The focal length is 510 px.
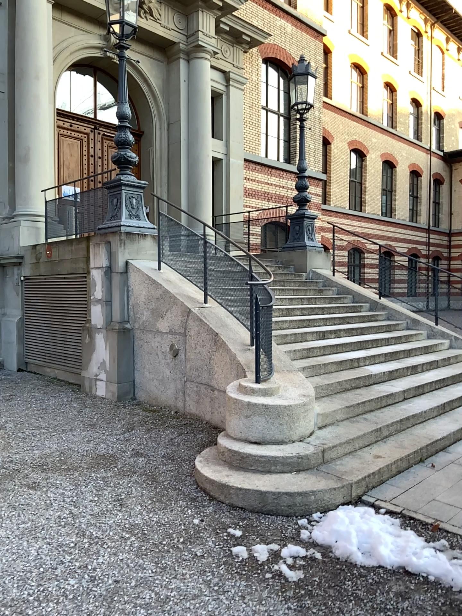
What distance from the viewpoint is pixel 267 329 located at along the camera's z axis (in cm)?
475

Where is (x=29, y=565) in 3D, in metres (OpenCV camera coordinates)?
(-1.14, 1.50, 2.88)

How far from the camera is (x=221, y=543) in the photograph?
317 centimetres

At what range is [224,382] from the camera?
4.80m

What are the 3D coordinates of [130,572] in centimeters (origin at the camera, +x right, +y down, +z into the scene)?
(-56, 151, 283)

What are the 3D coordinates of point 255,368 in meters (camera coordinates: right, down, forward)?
(0.23, 0.61, 4.66)

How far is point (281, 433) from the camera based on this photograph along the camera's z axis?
423 cm

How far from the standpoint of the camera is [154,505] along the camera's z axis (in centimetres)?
365

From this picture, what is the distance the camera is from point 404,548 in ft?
10.3

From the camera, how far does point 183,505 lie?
3668 millimetres

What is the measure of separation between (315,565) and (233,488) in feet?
2.91

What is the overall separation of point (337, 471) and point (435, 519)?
2.54 feet

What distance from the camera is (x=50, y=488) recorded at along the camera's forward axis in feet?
12.6

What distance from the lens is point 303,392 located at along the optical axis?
4.49 metres
